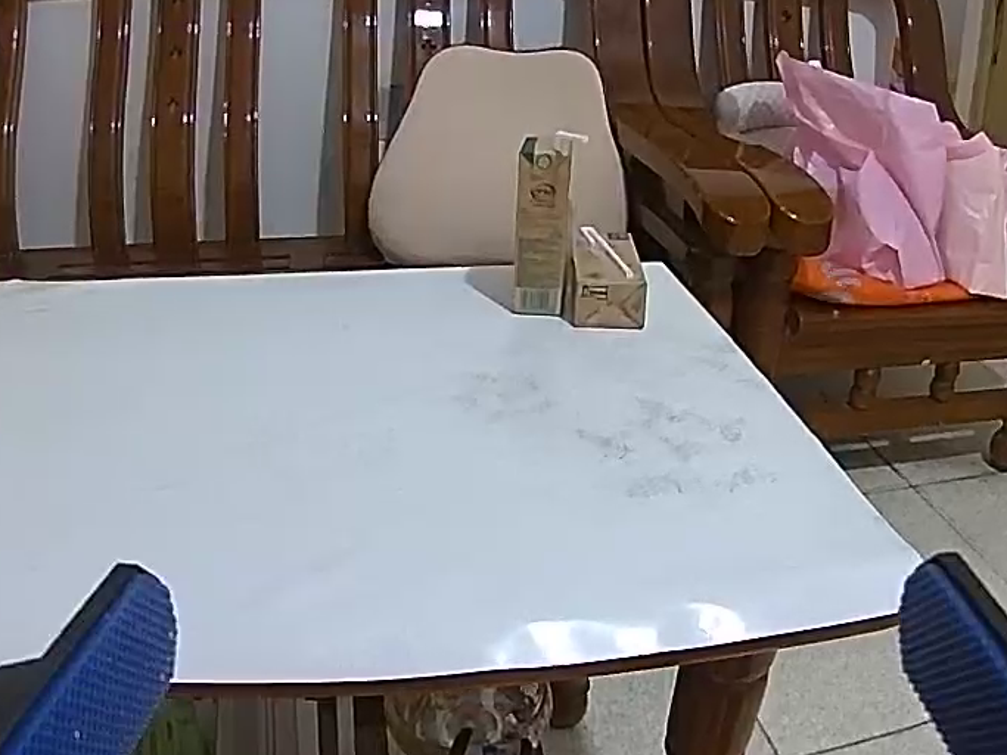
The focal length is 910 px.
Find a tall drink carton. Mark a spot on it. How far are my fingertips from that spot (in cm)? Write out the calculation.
Where the fingertips would meet: pixel (553, 568), depth ≈ 12.9 cm
Tall drink carton: pixel (546, 224), depth ≈ 68.6 cm
Ahead = object depth - fingertip depth = 68.6 - 12.9 = 55.7 cm
Right of the fingertips ≈ -0.1 cm
Down from the fingertips ≈ -10.7 cm
Distance = √(ahead² + right² + down²) = √(55.7² + (-0.1)² + (-10.7)²) = 56.7 cm
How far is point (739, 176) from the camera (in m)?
1.187
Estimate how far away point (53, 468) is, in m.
0.473
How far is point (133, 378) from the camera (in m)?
0.582
